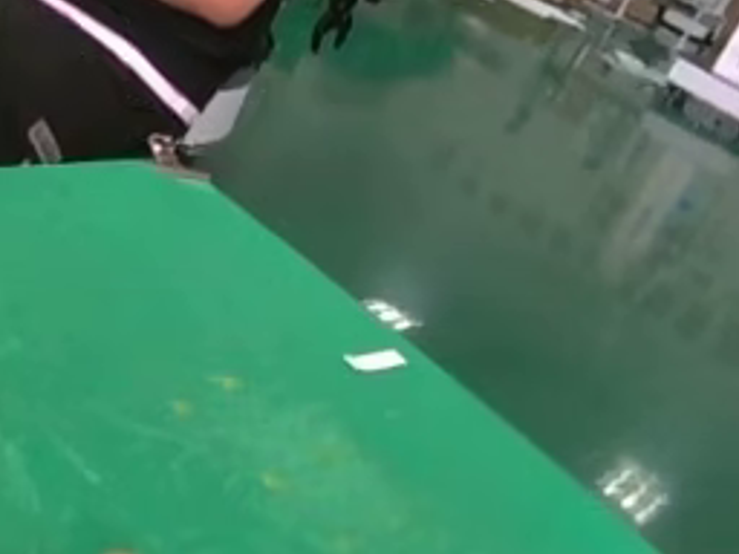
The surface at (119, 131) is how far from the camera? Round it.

It's about 1.5 m away.

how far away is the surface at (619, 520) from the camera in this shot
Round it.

The surface at (619, 520) sits about 0.8 m away.

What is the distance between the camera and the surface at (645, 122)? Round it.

Maybe 5.4 m.

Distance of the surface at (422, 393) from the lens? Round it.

0.9 m.

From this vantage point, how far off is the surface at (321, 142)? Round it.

3.6 m from the camera.

